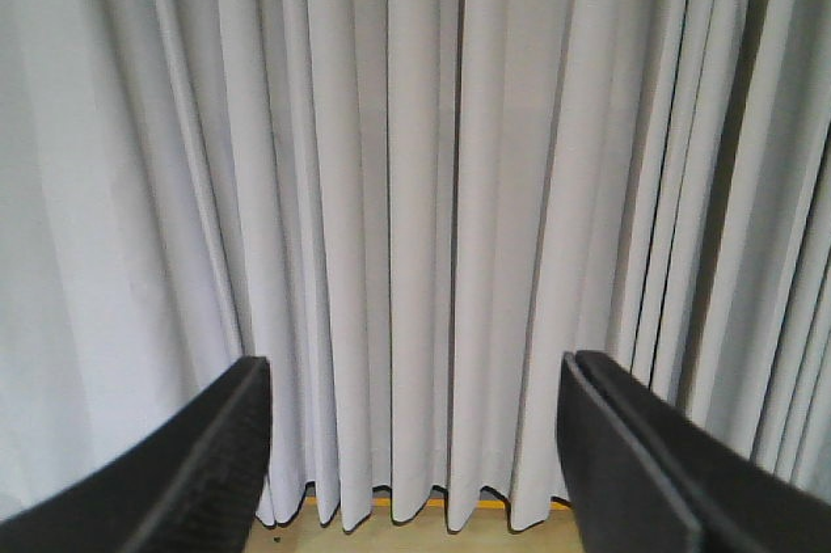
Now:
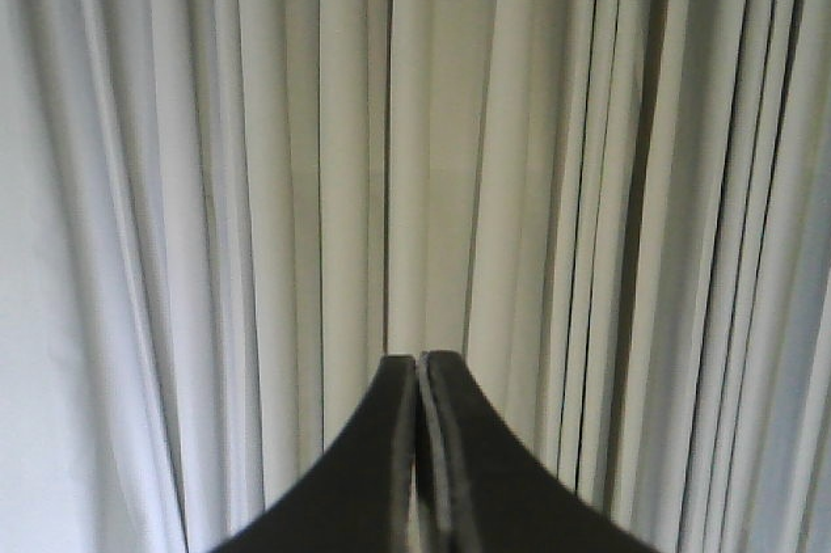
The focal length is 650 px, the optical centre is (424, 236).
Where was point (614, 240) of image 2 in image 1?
[699, 186]
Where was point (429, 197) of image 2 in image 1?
[501, 136]
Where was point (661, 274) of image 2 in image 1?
[748, 222]
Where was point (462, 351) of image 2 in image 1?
[528, 293]
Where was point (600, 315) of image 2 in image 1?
[678, 264]
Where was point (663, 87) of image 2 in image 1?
[772, 18]
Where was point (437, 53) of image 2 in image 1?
out of view
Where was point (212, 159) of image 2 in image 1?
[280, 95]
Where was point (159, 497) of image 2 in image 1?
hidden
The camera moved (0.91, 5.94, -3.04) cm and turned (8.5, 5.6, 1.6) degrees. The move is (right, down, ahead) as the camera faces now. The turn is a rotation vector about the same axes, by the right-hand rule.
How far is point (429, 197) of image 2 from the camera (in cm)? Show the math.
In image 1: (501, 136)
Lens distortion: small
Corrected for the turn = (501, 136) rotated by (-8.5, -5.6, -1.6) degrees = (435, 232)
Parallax in y = 232 − 197 = 35 px
Pixels from centre = 232 − 236 = -4 px
Depth = (focal length × move down − pixels from centre × move ahead) / parallax = (650 × 5.94 − (-4) × (-3.04)) / 35 = (3861 − 12.16) / 35 = 3848.84 / 35 = 110.0 cm
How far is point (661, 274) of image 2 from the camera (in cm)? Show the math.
In image 1: (748, 222)
Lens distortion: small
Corrected for the turn = (748, 222) rotated by (-8.5, -5.6, -1.6) degrees = (675, 310)
Parallax in y = 310 − 274 = 36 px
Pixels from centre = 310 − 236 = 74 px
Depth = (focal length × move down − pixels from centre × move ahead) / parallax = (650 × 5.94 − 74 × (-3.04)) / 36 = (3861 − (-224.96)) / 36 = 4085.96 / 36 = 113.5 cm
